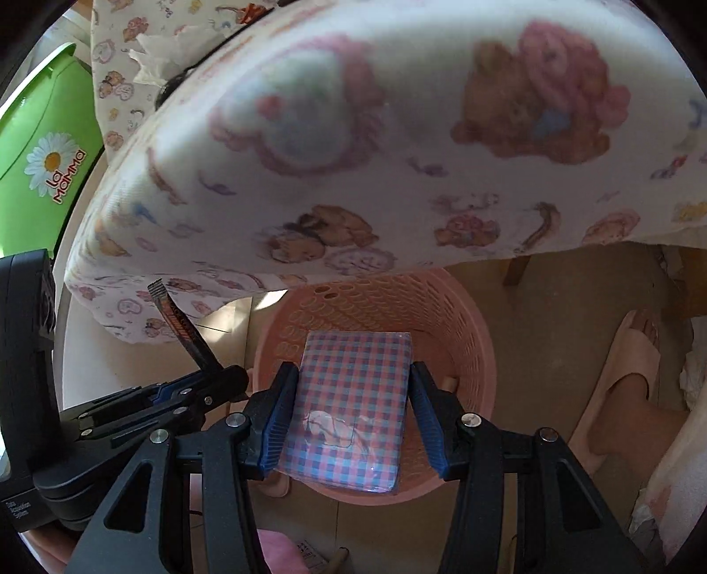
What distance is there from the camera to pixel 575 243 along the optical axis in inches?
2.68

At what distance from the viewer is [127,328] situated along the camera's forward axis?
259mm

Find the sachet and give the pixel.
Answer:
(181, 327)

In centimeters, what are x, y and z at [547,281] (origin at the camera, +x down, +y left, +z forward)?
(-2.7, -31.1, 35.3)

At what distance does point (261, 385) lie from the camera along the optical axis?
0.896ft

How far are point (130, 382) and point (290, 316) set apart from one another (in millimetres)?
299

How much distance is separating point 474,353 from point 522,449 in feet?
0.565

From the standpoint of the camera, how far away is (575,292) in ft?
1.078

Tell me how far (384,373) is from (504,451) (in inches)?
2.36

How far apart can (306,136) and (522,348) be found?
0.421m

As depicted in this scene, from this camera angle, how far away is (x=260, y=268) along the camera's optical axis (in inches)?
3.70

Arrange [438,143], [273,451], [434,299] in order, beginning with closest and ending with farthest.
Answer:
[438,143] → [273,451] → [434,299]

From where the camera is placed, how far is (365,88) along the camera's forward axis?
3.1 centimetres

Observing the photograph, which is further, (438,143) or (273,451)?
(273,451)

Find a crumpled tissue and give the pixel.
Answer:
(164, 53)

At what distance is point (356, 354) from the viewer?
0.121 m

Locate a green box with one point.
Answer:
(49, 146)

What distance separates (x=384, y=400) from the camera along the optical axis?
102mm

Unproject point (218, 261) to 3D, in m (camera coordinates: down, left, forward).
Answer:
(-0.013, 0.048, 0.087)

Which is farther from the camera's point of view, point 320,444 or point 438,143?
point 320,444
